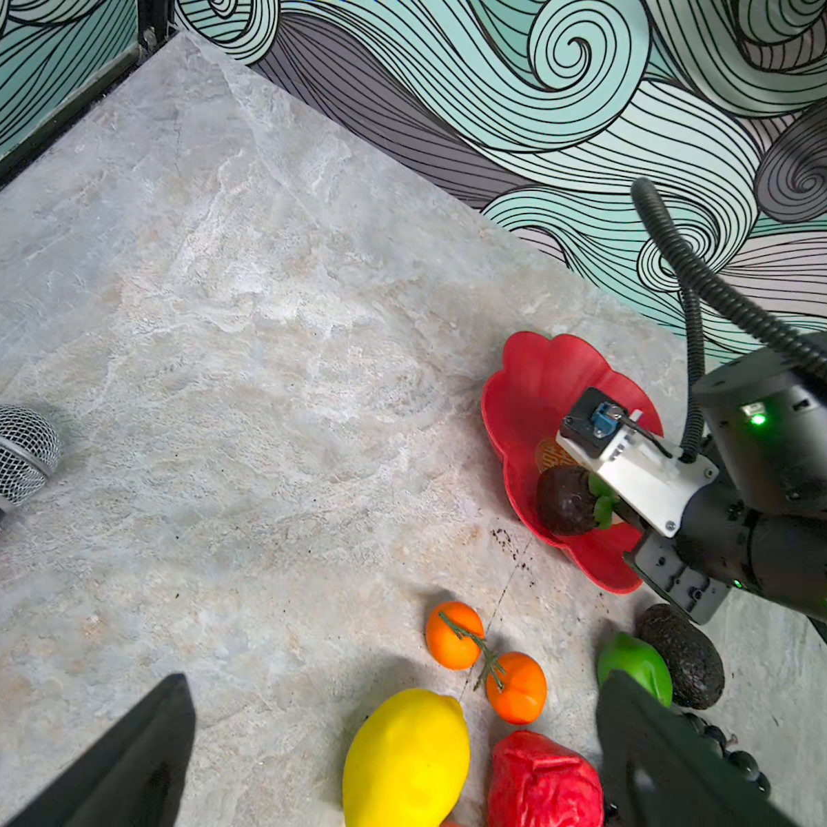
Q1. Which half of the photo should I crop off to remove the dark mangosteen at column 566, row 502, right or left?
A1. right

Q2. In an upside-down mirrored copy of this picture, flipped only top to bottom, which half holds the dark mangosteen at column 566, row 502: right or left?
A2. right

